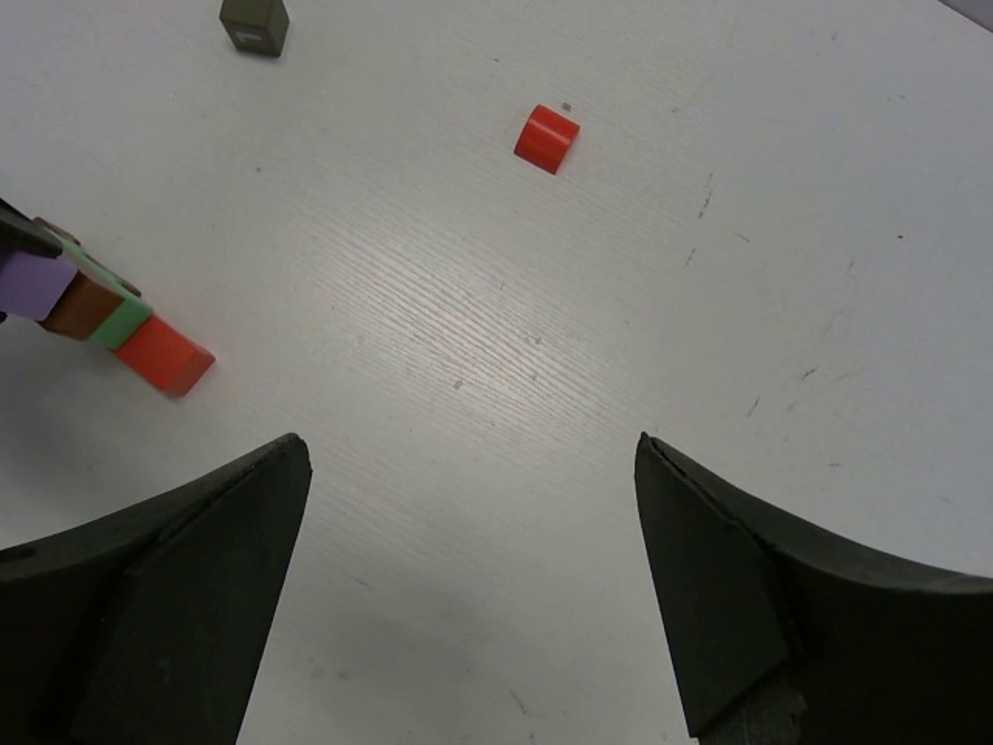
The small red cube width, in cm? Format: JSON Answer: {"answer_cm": 3}
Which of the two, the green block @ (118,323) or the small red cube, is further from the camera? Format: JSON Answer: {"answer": "small red cube"}
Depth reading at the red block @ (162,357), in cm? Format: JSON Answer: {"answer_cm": 33}
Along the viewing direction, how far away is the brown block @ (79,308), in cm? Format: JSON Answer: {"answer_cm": 28}
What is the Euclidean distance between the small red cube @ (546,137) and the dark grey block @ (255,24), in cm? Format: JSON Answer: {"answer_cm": 19}
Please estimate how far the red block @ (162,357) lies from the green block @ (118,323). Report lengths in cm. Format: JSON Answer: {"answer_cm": 3}
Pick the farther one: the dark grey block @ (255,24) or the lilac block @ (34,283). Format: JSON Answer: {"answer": "dark grey block"}
